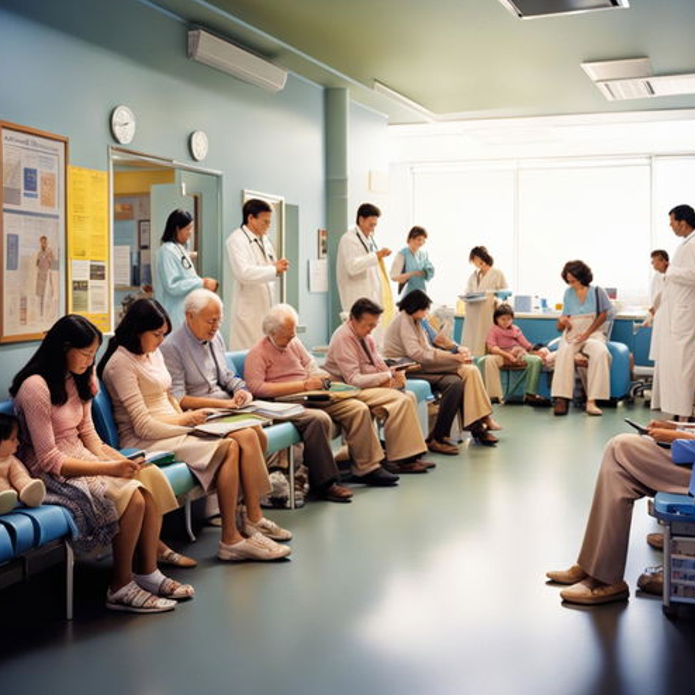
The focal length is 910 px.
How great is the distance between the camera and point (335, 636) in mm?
3408

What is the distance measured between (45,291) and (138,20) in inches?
77.6

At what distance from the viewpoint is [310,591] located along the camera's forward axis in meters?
3.91

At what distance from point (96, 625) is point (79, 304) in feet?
7.50

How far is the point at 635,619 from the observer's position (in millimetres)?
3564

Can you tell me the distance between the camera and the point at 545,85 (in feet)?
28.5

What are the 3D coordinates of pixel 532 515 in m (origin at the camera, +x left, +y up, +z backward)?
(-1.04, -0.94, -5.13)

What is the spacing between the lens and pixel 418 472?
6.32 metres

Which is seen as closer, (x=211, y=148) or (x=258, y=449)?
(x=258, y=449)

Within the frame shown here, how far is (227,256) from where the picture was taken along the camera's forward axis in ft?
23.0

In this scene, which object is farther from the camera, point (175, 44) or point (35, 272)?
point (175, 44)

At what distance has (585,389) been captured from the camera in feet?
31.1

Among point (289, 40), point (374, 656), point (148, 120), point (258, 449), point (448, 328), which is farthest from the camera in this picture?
point (448, 328)

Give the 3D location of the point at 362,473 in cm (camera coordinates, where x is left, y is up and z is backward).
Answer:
(-10, -81, -588)

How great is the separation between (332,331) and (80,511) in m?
5.56

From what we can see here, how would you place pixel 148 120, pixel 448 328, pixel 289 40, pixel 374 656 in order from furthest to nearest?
pixel 448 328
pixel 289 40
pixel 148 120
pixel 374 656

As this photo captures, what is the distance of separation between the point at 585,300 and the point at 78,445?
21.8ft

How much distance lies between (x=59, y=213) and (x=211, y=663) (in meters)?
2.88

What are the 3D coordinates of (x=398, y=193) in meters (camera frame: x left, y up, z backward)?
(-0.77, 2.29, -13.58)

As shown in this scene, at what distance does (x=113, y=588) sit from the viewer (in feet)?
12.2

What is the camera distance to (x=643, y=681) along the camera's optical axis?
3.00 m

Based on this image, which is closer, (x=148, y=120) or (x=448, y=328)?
(x=148, y=120)

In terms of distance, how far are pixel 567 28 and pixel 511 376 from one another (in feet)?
13.9
